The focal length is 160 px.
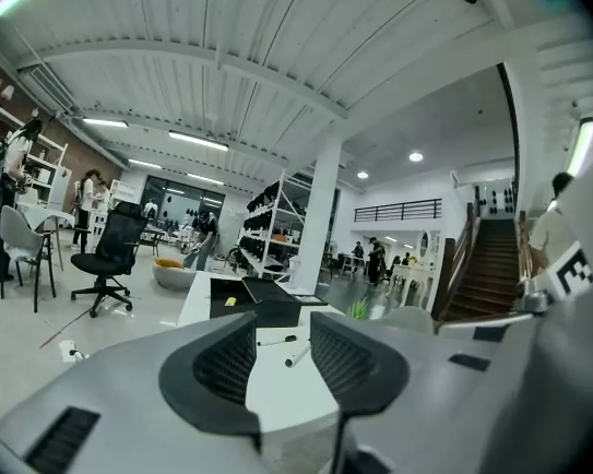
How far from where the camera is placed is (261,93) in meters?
1.840

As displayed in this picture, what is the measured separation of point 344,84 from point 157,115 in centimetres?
350.3

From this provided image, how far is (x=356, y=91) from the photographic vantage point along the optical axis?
157.2 centimetres

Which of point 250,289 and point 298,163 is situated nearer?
point 250,289

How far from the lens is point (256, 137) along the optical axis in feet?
9.694

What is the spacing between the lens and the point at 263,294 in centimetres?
51.5

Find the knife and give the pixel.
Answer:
(232, 303)

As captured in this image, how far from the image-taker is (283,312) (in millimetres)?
453

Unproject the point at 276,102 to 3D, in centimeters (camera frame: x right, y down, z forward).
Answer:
(-26.7, -198.4, 199.6)

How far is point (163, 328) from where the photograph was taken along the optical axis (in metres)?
1.191

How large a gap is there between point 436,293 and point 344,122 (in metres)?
2.976

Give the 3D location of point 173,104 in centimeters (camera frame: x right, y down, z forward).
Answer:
(-216.0, -235.9, 197.4)

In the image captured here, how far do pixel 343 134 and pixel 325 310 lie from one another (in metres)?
2.301

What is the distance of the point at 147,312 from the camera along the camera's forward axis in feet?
4.225

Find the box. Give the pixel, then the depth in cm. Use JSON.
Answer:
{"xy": [264, 303], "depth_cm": 42.6}

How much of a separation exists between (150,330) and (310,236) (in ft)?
6.726

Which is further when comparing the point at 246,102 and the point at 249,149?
the point at 249,149

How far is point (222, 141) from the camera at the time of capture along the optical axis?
3.052 m

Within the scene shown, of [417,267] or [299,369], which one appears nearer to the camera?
[299,369]
